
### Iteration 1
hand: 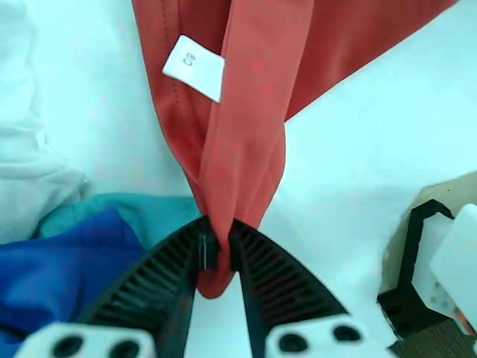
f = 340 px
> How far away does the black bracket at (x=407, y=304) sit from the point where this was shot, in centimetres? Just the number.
22.5
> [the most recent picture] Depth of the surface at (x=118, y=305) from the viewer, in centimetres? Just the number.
8.5
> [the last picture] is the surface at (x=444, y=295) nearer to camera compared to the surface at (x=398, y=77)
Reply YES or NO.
NO

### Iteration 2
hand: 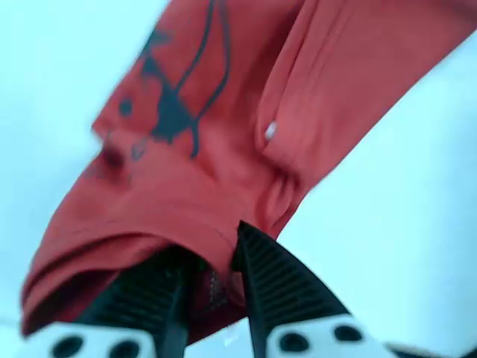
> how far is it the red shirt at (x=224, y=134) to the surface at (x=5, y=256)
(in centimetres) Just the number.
19.9
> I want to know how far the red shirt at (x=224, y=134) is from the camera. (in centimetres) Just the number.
20.4
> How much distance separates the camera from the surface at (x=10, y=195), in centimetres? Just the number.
24.3

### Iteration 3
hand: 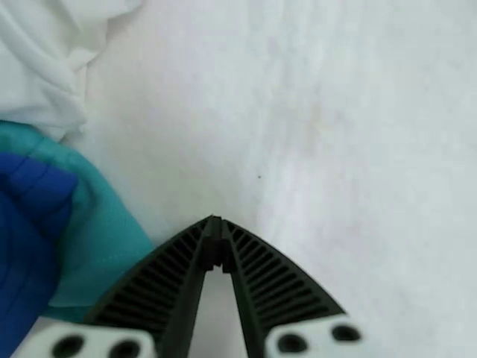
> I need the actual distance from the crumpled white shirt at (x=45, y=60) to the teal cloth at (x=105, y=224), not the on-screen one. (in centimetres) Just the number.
6.3
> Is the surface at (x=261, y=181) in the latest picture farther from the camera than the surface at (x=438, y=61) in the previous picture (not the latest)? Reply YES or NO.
NO
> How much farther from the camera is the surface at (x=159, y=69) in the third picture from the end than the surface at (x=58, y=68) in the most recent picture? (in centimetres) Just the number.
4.0
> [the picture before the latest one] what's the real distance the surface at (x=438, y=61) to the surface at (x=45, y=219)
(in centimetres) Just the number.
28.0
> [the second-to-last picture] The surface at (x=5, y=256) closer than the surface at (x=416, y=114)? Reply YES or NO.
NO
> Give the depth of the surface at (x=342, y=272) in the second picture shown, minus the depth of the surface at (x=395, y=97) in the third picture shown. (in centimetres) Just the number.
12.5
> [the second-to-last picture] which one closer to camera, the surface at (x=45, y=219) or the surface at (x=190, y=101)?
surface at (x=190, y=101)
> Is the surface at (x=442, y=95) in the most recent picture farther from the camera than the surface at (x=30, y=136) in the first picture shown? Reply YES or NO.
NO
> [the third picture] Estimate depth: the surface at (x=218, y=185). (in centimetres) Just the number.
13.6
